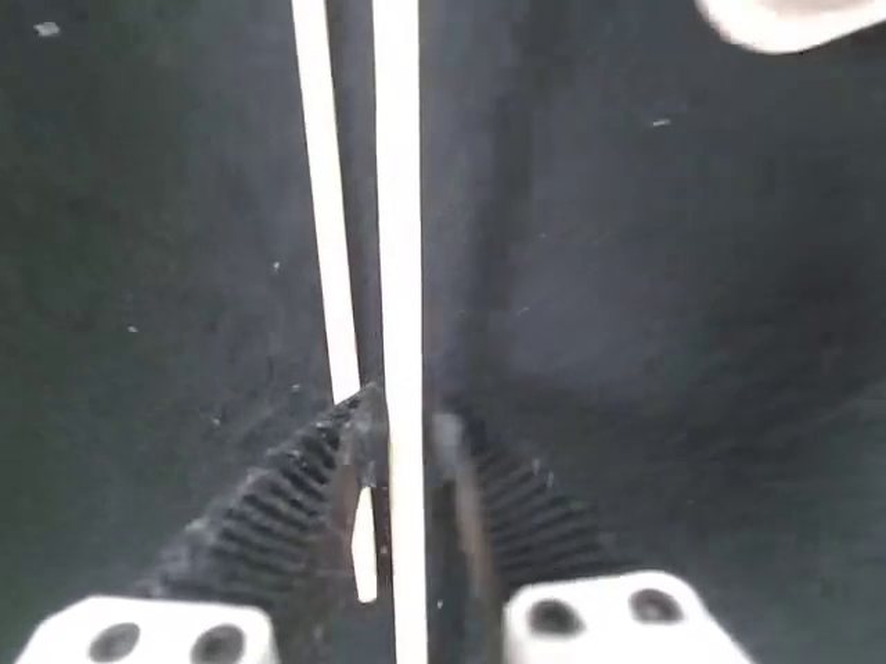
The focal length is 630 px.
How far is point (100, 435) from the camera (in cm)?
14.2
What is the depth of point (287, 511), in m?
0.095
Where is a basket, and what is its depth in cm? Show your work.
Position in the image: (788, 21)
Opposite edges: (713, 27), (865, 27)
Apparent size = 865 − 713 = 152 px
Actual size ≈ 3.1 cm
Depth = focal length × actual size / apparent size = 630 × 3.1 / 152 = 12.8 cm
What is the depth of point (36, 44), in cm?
12.3
